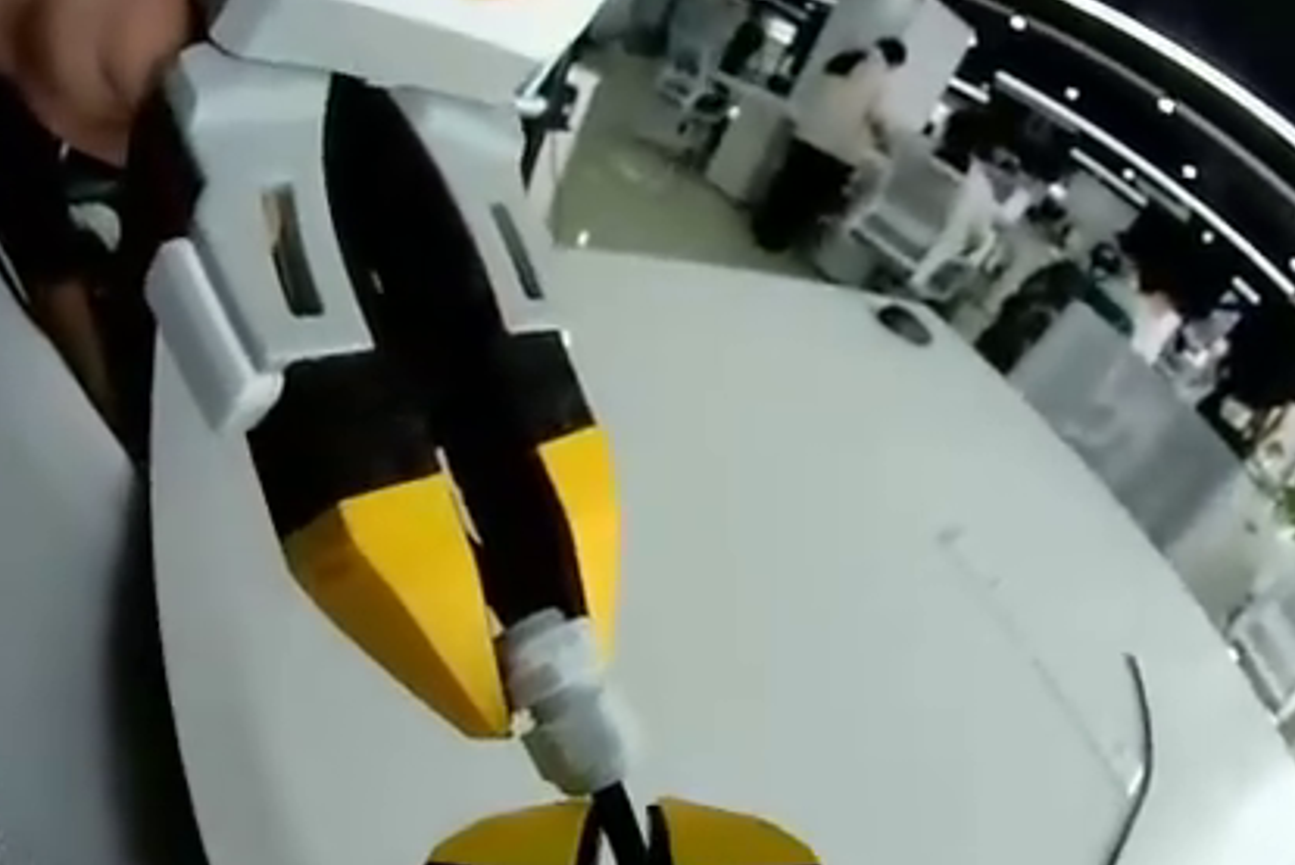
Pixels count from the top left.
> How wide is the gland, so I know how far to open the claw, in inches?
0.6 inches
